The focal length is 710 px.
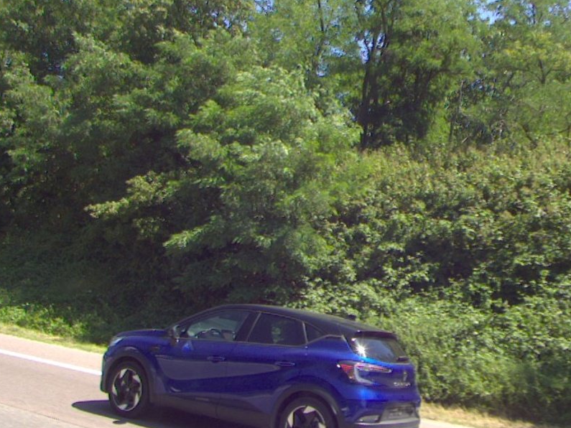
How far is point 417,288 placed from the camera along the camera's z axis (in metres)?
20.1

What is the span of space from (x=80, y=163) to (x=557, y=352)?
2189 centimetres

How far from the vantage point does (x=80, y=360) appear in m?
15.1

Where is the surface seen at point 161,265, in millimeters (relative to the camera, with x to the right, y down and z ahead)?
(-4098, 1671, 23797)

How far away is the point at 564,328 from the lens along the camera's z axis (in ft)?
51.7

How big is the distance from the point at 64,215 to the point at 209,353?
23.9 meters

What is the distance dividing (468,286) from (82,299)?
42.5 ft

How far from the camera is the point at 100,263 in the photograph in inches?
1077

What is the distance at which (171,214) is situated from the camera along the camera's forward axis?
24.9 meters

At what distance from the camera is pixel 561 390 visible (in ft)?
44.6

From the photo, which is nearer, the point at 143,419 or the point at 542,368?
the point at 143,419

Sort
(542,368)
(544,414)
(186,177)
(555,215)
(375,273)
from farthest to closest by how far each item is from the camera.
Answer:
(186,177) → (375,273) → (555,215) → (542,368) → (544,414)

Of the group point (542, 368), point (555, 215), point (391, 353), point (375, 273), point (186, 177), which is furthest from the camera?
point (186, 177)

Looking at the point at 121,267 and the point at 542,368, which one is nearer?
the point at 542,368

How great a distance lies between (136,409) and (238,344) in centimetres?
226

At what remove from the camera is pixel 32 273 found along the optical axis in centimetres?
2714

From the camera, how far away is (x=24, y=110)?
29888 millimetres

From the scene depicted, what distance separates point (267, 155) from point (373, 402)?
42.5 ft

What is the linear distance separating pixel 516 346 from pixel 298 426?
10.0 m

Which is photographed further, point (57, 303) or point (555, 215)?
point (57, 303)

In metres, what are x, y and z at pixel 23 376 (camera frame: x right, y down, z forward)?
(-4.19, 2.52, 11.38)

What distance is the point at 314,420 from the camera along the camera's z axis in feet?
23.2

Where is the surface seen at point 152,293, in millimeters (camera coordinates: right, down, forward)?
(-4354, 2547, 23567)
